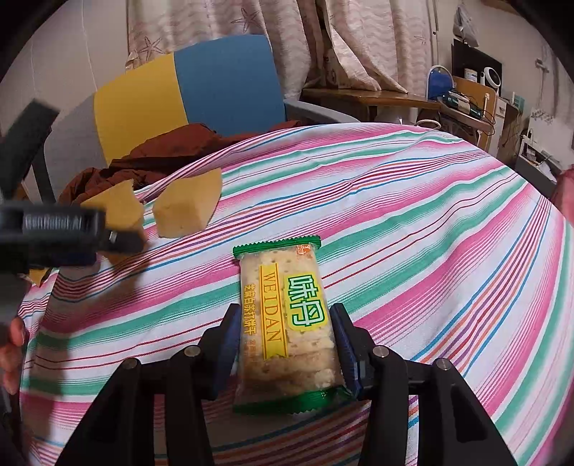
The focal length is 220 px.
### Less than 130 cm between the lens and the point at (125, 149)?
yes

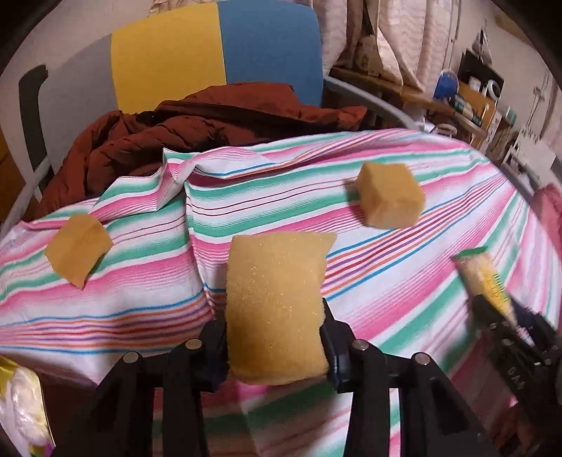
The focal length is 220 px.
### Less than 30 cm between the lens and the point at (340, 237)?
yes

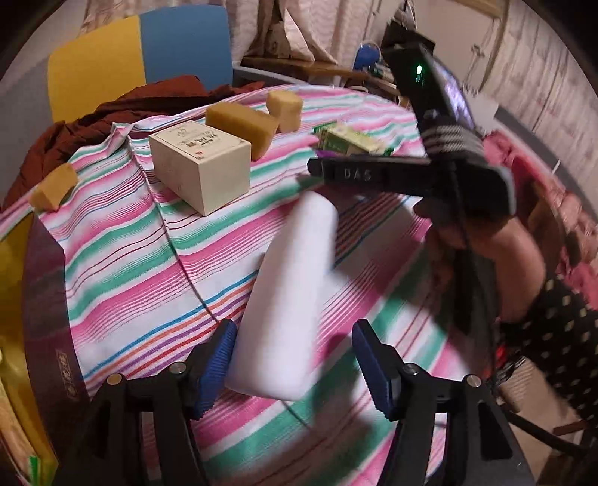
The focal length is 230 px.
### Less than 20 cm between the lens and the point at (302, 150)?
no

